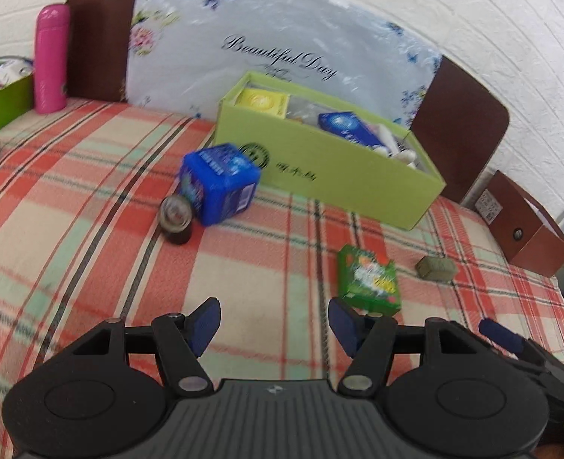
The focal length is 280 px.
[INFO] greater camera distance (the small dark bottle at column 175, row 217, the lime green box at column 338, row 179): lime green box
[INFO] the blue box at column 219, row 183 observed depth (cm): 22.4
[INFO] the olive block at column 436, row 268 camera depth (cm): 29.5
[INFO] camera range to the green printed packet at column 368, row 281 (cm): 24.3
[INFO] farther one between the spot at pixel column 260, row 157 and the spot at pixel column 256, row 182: spot at pixel column 260, row 157
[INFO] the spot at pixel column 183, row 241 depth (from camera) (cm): 23.0
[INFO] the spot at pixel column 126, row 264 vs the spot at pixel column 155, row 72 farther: spot at pixel column 155, row 72
